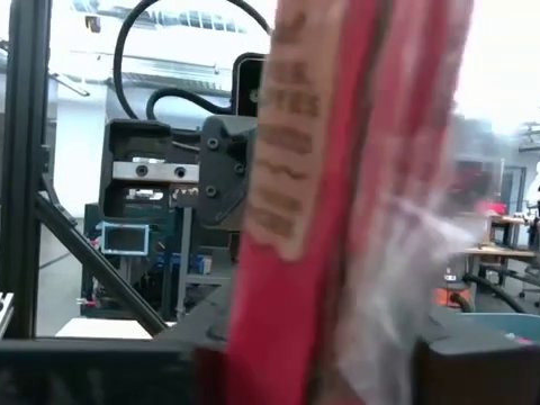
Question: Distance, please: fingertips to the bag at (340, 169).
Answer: The straight-line distance between the gripper tips and the bag at (340, 169) is 6.1 cm.

